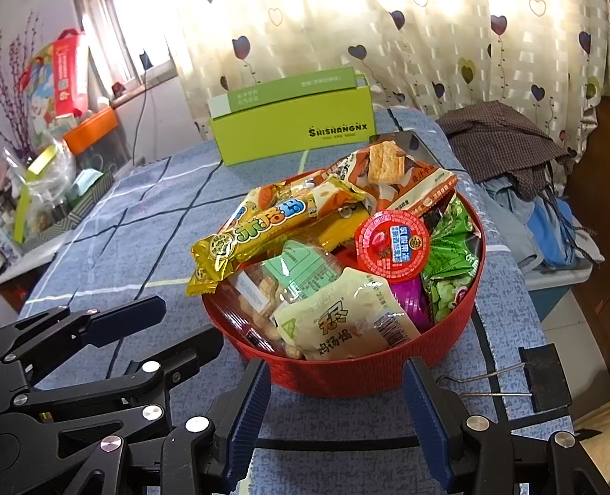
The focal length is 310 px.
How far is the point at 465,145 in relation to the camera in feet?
1.82

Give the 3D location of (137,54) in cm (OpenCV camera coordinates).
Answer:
(-52.3, -60.6, 70.9)

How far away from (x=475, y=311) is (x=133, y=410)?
0.22m

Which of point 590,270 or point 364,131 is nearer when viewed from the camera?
point 364,131

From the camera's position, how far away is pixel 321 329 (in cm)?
16.4

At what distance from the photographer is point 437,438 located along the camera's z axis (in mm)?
66

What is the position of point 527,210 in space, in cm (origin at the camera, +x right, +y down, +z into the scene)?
(44.5, -9.0, 50.2)

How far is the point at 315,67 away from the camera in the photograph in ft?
2.30

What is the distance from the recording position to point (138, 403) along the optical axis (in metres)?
0.09

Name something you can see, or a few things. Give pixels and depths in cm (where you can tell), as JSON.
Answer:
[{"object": "open green box", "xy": [295, 124], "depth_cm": 46.0}, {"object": "green packet", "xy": [450, 263], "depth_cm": 16.3}, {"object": "red round basket", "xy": [349, 378], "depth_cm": 15.2}, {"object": "red jelly cup", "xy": [393, 243], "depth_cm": 17.6}, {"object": "cluttered shelf", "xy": [50, 183]}, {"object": "cream packet", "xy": [340, 323], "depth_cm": 16.0}]

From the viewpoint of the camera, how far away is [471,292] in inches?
5.97

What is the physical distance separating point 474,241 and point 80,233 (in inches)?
26.39

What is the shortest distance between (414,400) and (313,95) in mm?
440

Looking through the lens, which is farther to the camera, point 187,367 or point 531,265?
point 531,265

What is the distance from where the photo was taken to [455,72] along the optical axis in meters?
0.64

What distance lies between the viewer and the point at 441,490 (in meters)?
0.11

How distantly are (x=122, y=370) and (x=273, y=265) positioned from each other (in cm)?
18.8

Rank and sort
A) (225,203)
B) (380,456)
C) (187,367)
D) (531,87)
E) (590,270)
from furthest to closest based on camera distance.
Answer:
(531,87)
(590,270)
(225,203)
(380,456)
(187,367)
